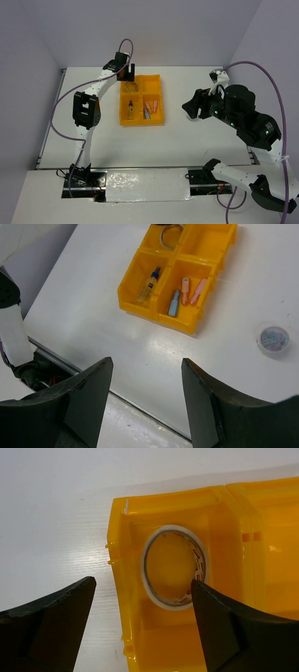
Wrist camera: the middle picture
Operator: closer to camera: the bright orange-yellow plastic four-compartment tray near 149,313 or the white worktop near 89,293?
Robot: The bright orange-yellow plastic four-compartment tray
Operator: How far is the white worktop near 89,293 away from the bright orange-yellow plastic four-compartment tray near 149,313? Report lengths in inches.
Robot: 10.8 in
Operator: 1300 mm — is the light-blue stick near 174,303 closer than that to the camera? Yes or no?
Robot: Yes
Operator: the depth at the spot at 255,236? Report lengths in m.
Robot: 0.543 m
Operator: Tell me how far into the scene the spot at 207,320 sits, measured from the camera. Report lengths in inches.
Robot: 20.8 in
